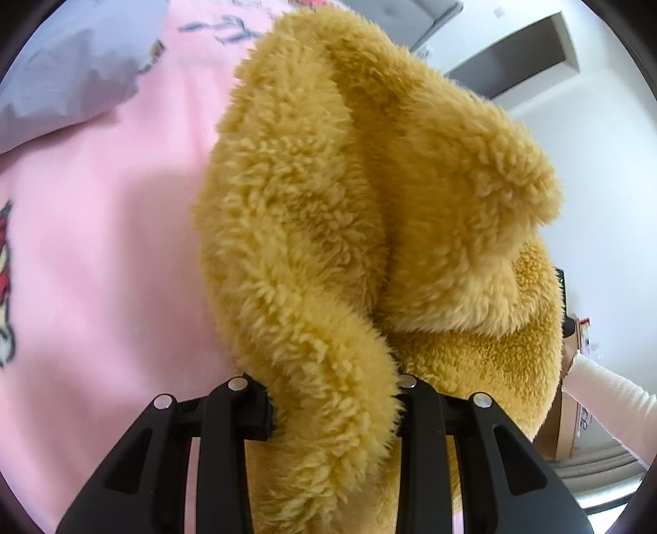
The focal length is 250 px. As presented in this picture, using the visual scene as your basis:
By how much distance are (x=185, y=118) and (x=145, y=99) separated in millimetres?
69

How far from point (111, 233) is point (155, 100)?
18.8 centimetres

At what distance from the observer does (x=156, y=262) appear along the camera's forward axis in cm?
16.4

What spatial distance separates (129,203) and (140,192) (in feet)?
0.051

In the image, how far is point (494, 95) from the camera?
5.653 feet

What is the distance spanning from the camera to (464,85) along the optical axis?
1679 millimetres

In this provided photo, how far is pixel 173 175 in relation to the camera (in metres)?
0.200

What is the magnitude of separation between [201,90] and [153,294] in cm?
29.0

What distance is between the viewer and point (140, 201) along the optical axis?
0.572 ft

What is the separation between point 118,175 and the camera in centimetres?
16.3

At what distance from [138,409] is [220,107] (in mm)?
343

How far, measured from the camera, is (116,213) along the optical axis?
15.7 centimetres

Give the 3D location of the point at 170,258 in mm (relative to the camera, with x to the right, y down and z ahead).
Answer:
(-123, -15, 174)

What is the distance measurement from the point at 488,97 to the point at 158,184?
3.101 m

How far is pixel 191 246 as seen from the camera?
0.192 m

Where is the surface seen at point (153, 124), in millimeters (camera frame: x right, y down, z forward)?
(-192, -170, 193)

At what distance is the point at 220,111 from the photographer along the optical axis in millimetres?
257

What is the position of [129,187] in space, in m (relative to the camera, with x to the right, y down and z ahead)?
(-0.179, -0.082, 0.169)
